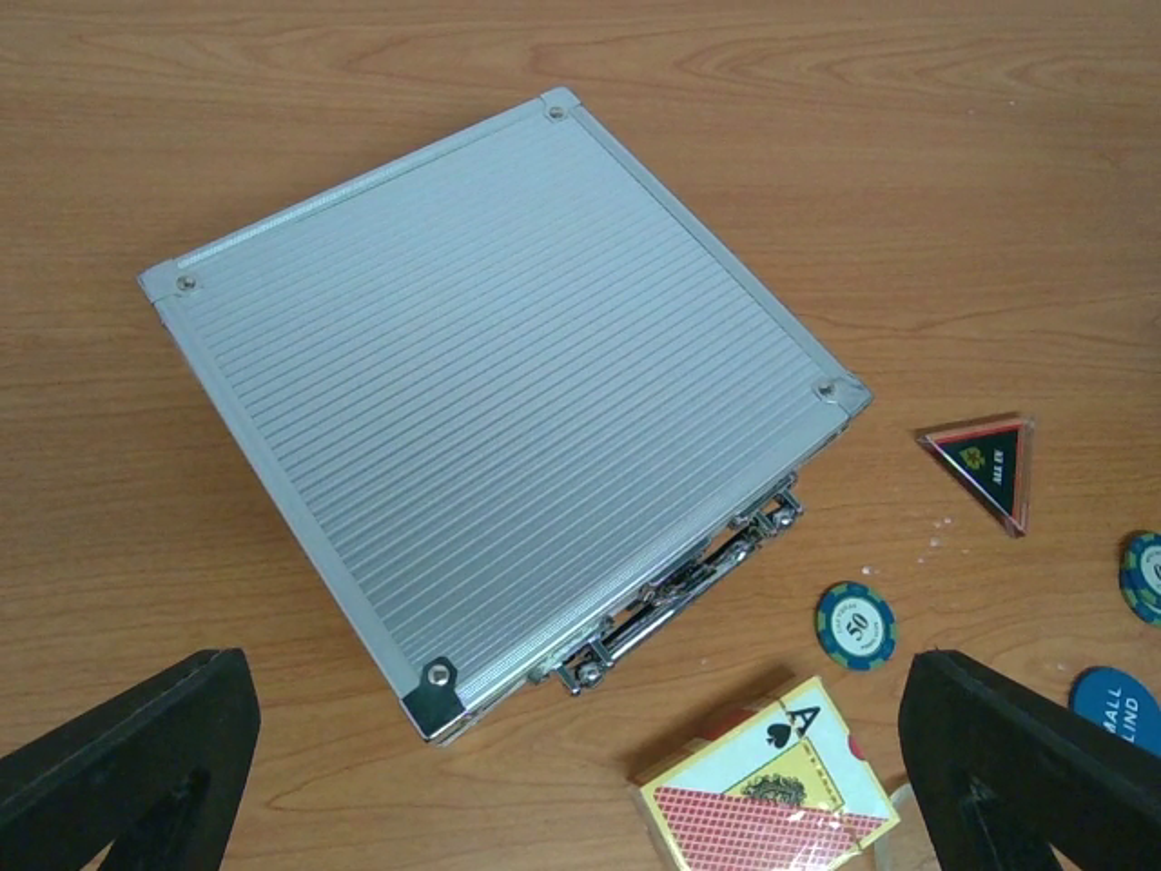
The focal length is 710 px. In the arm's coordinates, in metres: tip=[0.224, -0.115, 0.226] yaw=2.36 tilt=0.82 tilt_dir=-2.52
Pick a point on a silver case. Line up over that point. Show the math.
Silver case: at (490, 400)
Going straight down, the gripper lands at: (501, 705)
Error right in the picture ≈ -0.008 m
Error up in the picture ≈ 0.103 m
Picture right, in the arm's axes = (cos(yaw), sin(yaw)) = (cos(2.36), sin(2.36)) = (-0.710, 0.704)
Picture up, in the arm's axes = (-sin(yaw), cos(yaw)) = (-0.704, -0.710)
Move = error right * picture right + error up * picture up = -0.008 * (-0.710, 0.704) + 0.103 * (-0.704, -0.710) = (-0.067, -0.079) m
Goal = tip + move = (0.224, -0.115) + (-0.067, -0.079) = (0.157, -0.194) m
Distance to move = sqrt((-0.067)^2 + (-0.079)^2) = 0.104 m
Lined up before the move (within 0.02 m)? 0.104 >= 0.02, so no
